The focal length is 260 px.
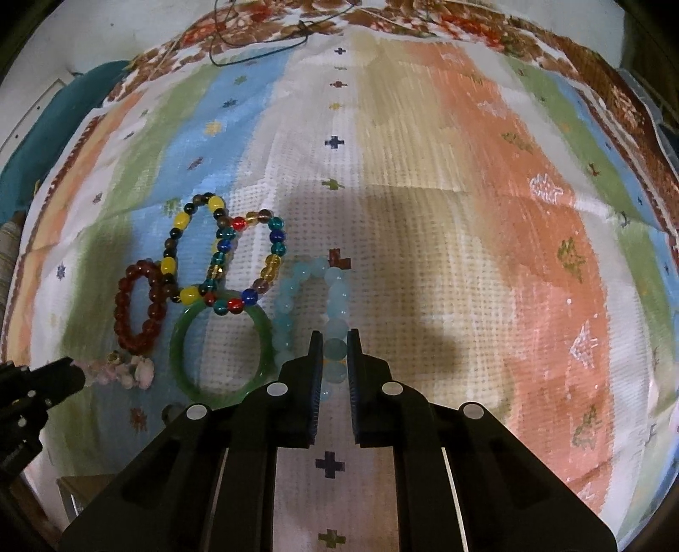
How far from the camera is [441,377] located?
0.126m

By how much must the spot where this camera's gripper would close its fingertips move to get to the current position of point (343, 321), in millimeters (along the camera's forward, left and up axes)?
(11, -1, 13)

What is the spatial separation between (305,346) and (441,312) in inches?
3.08

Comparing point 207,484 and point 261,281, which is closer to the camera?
point 207,484

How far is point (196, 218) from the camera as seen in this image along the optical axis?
0.183 metres

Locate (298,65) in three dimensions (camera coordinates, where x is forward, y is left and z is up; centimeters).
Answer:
(27.3, 5.6, 29.6)

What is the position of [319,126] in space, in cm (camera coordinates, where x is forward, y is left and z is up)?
(20.9, 1.8, 13.7)

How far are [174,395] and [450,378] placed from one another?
17.2 cm

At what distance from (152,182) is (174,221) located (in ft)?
0.282

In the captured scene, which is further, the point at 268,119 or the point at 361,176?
the point at 268,119

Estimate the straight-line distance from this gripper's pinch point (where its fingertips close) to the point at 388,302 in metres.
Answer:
0.038

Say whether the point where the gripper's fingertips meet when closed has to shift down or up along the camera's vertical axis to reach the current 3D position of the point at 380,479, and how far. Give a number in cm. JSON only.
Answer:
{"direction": "down", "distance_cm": 6.9}

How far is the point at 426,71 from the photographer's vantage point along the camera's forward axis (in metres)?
0.251

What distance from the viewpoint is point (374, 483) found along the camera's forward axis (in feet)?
0.346

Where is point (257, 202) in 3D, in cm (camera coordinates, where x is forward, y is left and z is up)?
(17.8, 5.9, 5.4)

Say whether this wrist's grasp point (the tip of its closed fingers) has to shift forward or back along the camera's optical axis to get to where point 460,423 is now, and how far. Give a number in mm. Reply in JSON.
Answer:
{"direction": "back", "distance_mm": 66}

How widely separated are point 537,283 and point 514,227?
0.144ft

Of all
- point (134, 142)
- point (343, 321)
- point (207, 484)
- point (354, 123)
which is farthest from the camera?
point (134, 142)

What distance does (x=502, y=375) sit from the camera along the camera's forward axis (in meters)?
0.123

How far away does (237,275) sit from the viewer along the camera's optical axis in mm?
159

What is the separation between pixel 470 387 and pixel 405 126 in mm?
212

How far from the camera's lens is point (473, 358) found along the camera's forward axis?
0.421 feet

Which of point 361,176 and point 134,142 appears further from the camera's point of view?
point 134,142

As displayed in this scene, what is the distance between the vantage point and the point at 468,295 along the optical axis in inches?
5.56

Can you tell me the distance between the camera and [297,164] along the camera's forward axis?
0.622ft

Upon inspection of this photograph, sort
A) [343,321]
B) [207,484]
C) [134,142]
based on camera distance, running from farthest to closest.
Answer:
[134,142] > [343,321] > [207,484]

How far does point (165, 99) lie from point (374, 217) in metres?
0.435
